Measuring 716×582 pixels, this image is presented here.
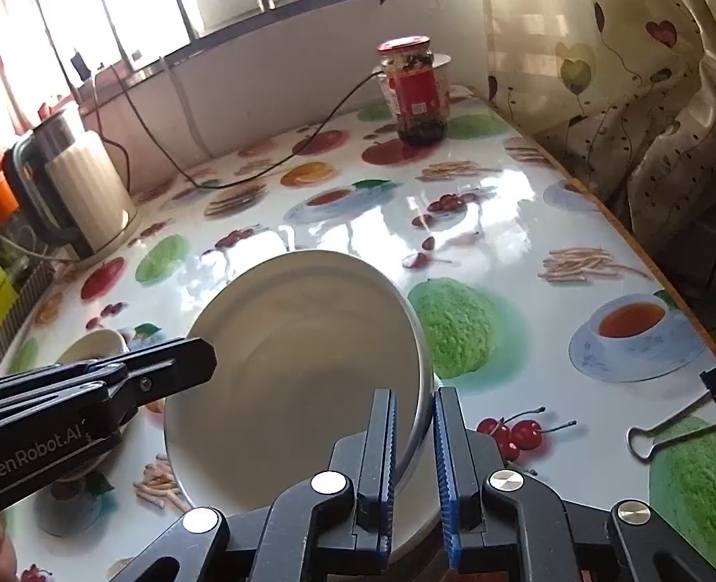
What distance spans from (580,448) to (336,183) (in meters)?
0.397

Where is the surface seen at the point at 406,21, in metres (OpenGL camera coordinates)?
(0.069, 0.452, -0.586)

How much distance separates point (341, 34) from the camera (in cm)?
60.0

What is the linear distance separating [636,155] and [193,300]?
58.3 cm

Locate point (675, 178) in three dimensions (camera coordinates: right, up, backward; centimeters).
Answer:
(41.5, 15.3, -41.7)

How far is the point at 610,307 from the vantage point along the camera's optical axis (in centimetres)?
24.1

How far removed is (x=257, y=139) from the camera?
71.5 cm

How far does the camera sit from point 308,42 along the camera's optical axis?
23.93 inches

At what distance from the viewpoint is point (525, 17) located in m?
0.454

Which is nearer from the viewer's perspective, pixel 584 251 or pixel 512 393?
pixel 512 393

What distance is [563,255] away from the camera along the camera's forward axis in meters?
0.290

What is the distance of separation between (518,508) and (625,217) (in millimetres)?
568

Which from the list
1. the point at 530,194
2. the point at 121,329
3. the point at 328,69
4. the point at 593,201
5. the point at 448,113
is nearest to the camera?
the point at 593,201

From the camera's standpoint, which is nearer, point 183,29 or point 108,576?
point 108,576

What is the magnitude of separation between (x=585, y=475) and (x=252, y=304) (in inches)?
7.19

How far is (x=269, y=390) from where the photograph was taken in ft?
0.575

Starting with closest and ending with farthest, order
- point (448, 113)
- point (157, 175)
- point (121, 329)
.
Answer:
point (121, 329) < point (448, 113) < point (157, 175)

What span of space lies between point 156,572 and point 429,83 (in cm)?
51.4

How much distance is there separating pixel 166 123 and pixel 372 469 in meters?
0.779

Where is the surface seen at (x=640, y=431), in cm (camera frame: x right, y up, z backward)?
(15.1, -7.7, -17.6)

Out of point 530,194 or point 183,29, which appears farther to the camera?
point 183,29

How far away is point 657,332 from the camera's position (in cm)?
21.5

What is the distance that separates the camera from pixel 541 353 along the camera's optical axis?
0.237 metres
